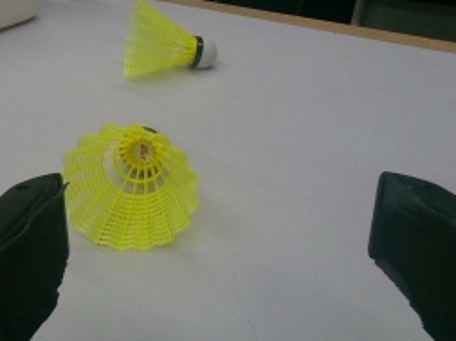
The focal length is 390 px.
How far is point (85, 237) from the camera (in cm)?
19.8
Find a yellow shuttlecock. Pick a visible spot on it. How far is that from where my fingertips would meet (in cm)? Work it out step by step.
Where the fingertips would meet: pixel (216, 190), depth ≈ 11.2 cm
Yellow shuttlecock: pixel (130, 179), depth ≈ 22.1 cm
Ahead = object depth - fingertip depth = 22.1 - 11.2 = 10.9 cm
Right of the fingertips ≈ -3.9 cm
Down from the fingertips ≈ 0.0 cm
Distance = √(ahead² + right² + down²) = √(10.9² + (-3.9)² + 0.0²) = 11.6 cm
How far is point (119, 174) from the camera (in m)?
0.220
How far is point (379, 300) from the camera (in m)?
0.170
